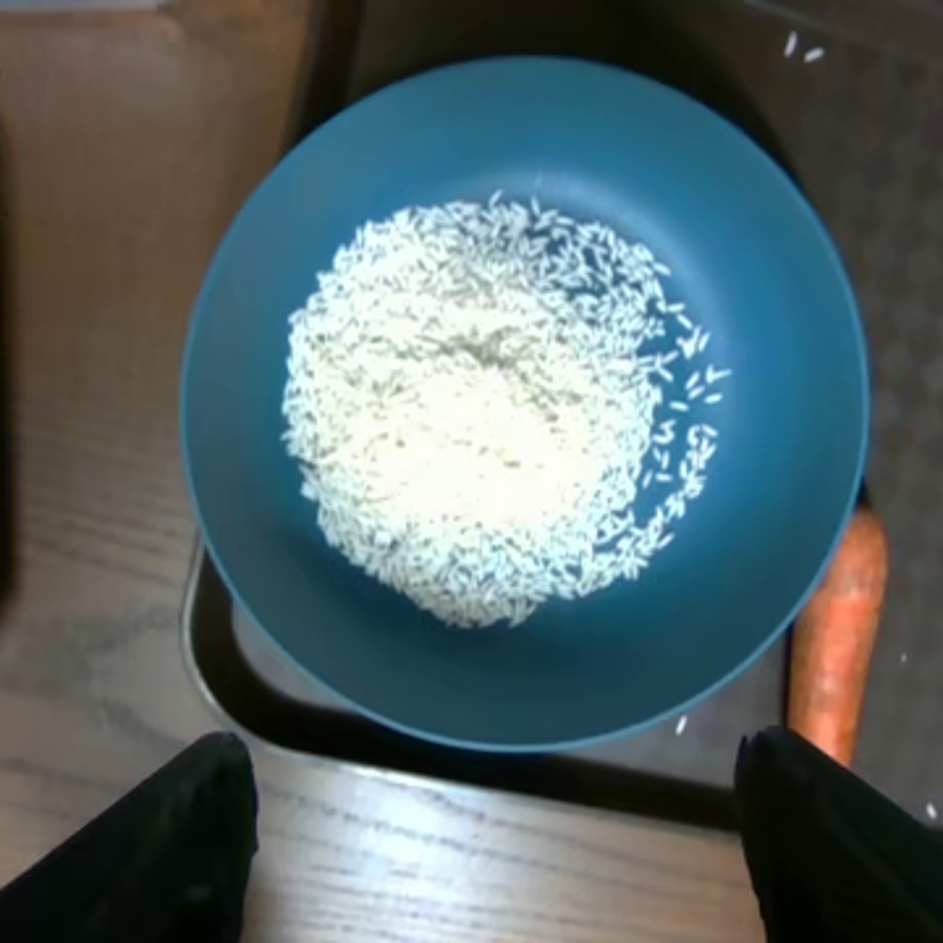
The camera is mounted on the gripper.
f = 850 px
Input: How far do I shift left or right to line up with the blue bowl at column 564, row 132, in metres? Round it. Answer in a sentence.
Output: I'd say 0.02m to the right.
Input: Depth reading at the carrot at column 844, row 606, in metres? Round it. Answer in a sentence.
Output: I'd estimate 0.29m.
Input: Tell me whether the jaws would still fall short of the blue bowl at column 564, row 132 once pushed 0.3m along their axis. Reply YES or NO.
Output: NO.
Input: In the picture from the camera on the wrist, what's the up/down difference between the blue bowl at column 564, row 132 and the gripper's direction line, in metres? Round it. Tell me briefly.
Output: 0.05m up relative to the gripper axis.
